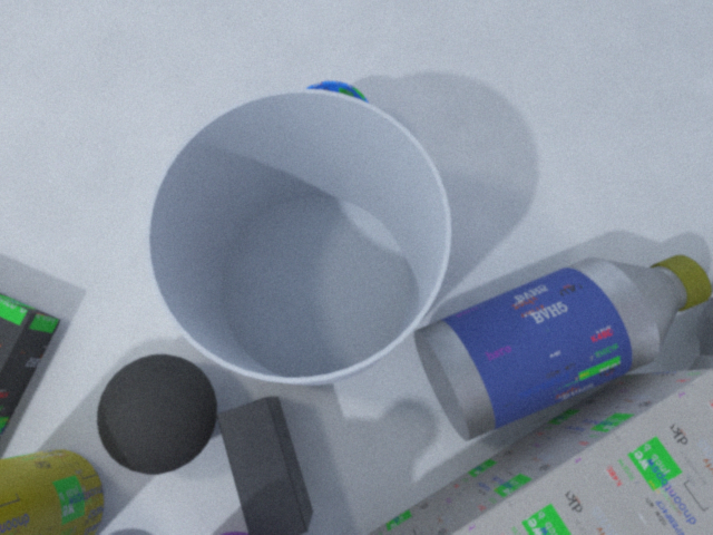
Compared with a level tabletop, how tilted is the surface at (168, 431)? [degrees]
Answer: 34
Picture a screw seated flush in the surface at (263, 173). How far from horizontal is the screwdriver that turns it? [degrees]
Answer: 0
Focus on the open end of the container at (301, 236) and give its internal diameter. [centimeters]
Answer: 12.5
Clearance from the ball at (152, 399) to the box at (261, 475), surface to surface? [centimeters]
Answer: 0.4
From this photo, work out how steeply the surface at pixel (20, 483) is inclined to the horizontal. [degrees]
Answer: 90
